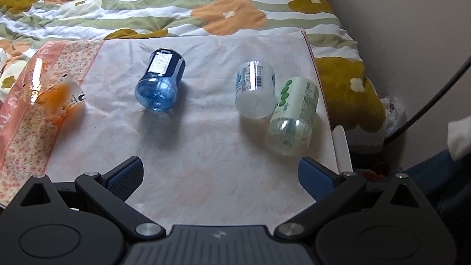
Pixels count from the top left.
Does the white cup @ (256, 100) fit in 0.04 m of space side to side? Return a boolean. false
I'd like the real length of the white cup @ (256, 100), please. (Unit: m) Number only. 0.089
